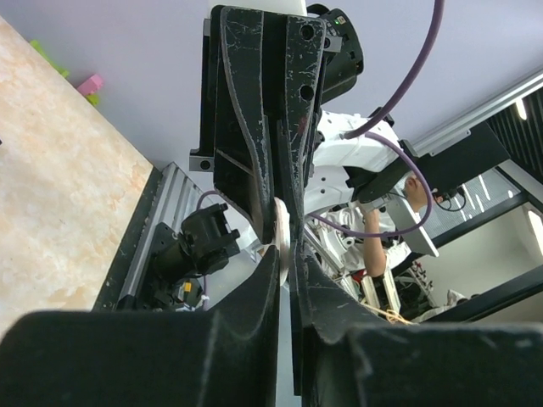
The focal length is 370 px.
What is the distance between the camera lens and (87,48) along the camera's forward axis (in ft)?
2.320

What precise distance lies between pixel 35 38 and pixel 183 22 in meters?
0.274

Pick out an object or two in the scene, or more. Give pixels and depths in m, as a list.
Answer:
- brooch [282, 236]: 0.151 m

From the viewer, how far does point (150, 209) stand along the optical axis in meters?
0.686

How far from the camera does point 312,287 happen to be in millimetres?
103

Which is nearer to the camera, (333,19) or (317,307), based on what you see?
(317,307)

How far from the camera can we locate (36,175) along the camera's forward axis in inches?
19.45

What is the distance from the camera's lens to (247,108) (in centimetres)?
18.2

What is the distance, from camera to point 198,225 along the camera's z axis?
21.16 inches

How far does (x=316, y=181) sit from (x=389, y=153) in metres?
0.112

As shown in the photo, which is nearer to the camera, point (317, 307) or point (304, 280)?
point (317, 307)

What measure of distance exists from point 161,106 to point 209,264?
1.326 ft

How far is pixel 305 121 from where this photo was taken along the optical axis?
186mm

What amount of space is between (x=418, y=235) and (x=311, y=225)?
0.530m

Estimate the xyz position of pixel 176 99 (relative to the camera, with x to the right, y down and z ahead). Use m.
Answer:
(-0.197, -0.216, 0.771)

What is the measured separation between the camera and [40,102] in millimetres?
576

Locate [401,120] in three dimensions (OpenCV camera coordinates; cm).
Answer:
(29.9, -19.0, 82.5)

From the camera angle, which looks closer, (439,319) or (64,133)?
(64,133)
